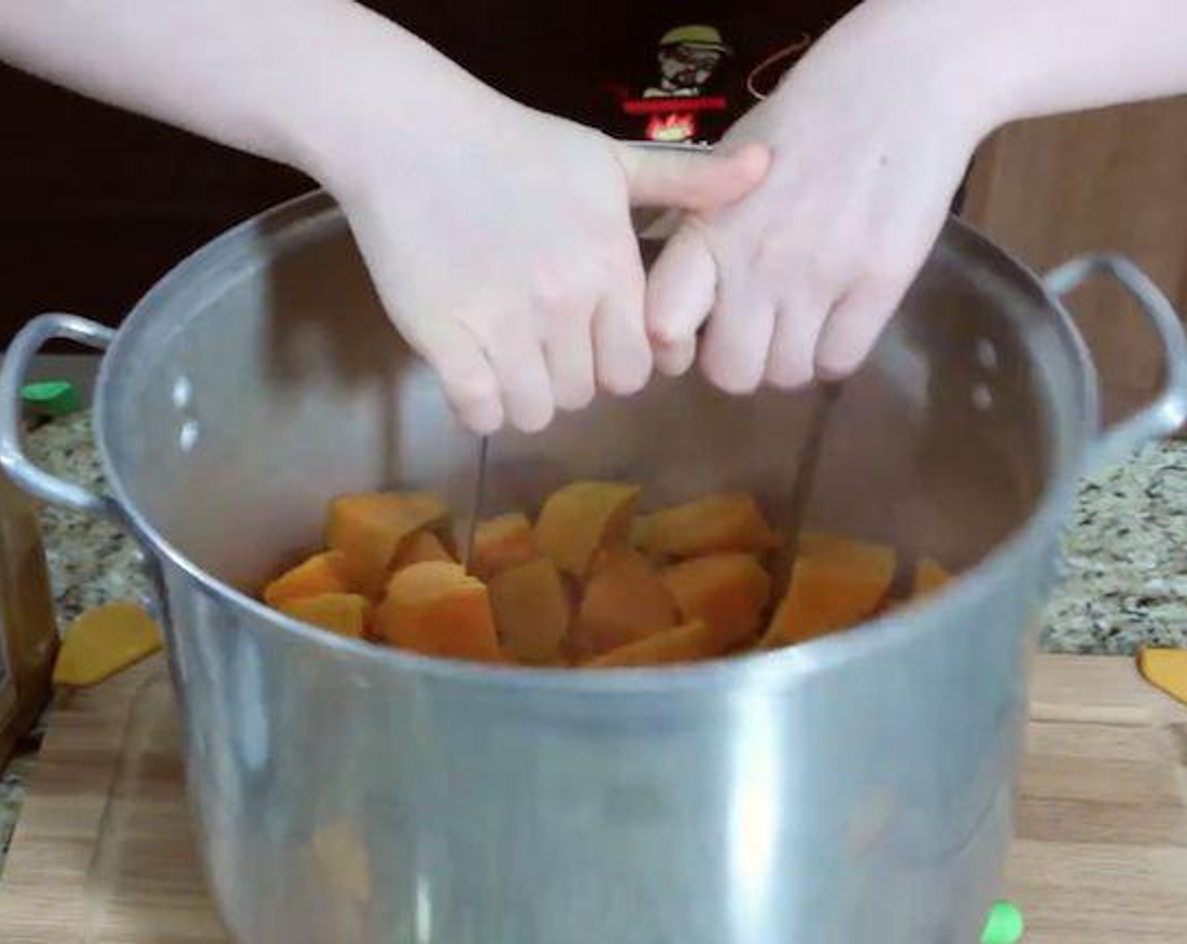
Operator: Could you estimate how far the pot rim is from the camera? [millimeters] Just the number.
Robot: 883
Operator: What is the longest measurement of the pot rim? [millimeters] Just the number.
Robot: 300
